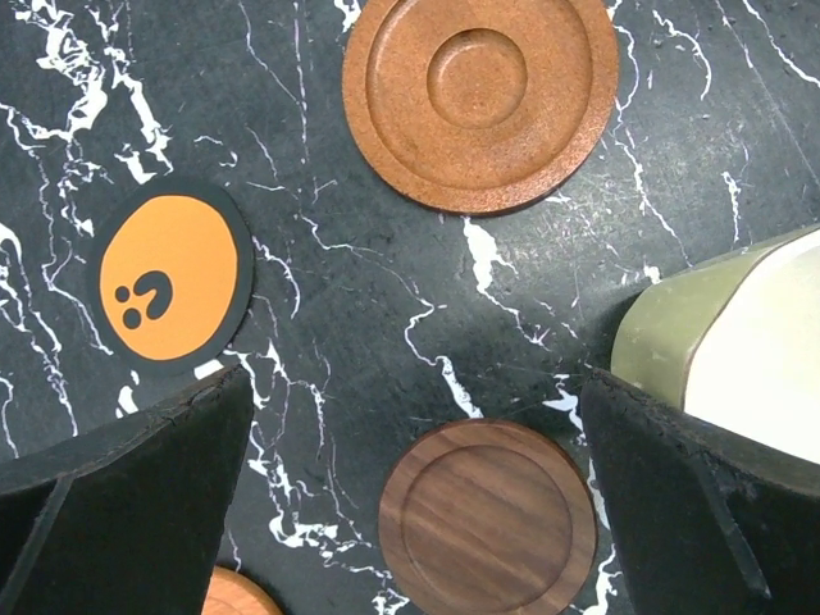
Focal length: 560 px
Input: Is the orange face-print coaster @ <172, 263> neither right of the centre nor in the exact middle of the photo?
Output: yes
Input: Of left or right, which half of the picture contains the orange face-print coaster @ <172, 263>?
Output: left
